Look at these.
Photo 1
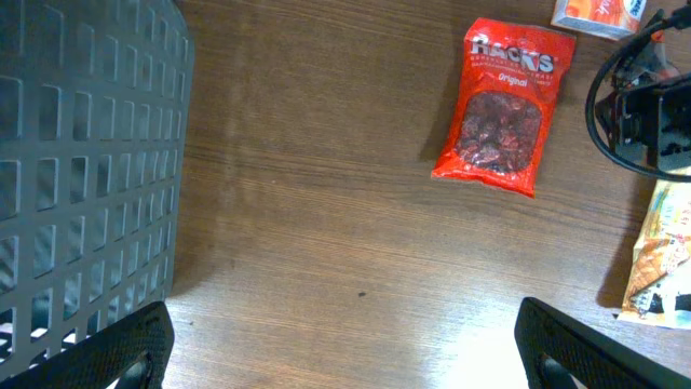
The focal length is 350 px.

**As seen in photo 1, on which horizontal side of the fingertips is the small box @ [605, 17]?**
Right.

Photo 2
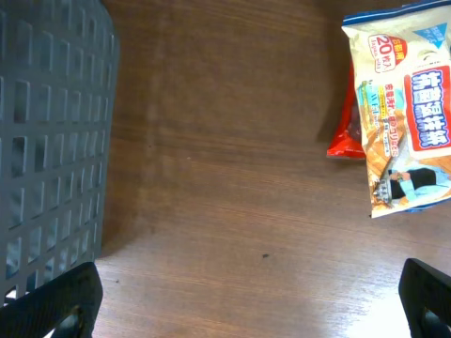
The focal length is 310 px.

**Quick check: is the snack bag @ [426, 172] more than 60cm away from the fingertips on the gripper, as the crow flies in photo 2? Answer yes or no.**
No.

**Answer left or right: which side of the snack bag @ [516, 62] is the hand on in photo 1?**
Left.

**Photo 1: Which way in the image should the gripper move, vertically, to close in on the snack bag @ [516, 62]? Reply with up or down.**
Up.

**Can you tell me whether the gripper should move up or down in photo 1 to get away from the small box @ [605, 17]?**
Down.

